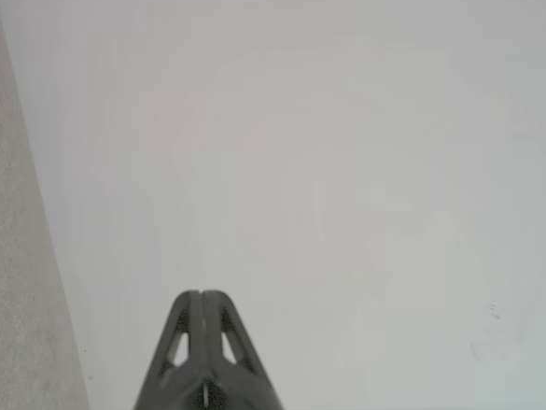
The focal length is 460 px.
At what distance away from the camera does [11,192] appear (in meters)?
0.315

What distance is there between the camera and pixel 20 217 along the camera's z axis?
326mm

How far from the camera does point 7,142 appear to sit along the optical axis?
31.5 centimetres

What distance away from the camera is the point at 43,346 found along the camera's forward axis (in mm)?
357

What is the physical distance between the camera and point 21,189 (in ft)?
1.099
